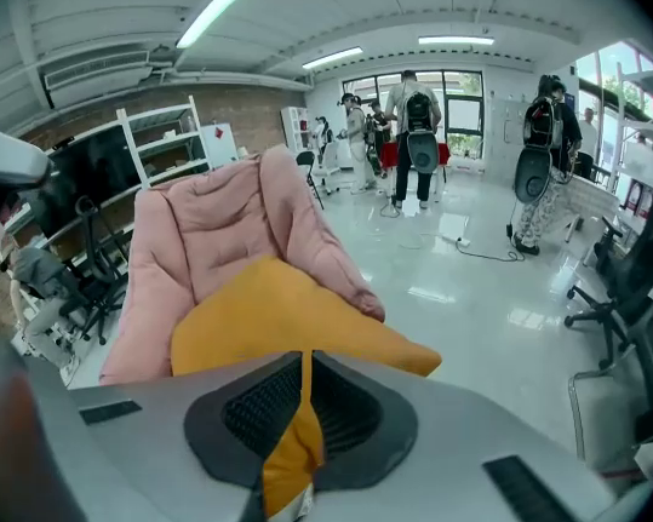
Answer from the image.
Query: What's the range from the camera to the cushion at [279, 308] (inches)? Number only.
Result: 11.5
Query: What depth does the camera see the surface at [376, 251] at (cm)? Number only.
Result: 152.8
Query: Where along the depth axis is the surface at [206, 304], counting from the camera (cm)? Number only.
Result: 38.3
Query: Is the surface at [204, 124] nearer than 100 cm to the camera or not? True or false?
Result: false
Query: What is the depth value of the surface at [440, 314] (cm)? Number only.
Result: 95.3
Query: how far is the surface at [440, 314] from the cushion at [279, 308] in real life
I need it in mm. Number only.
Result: 1005
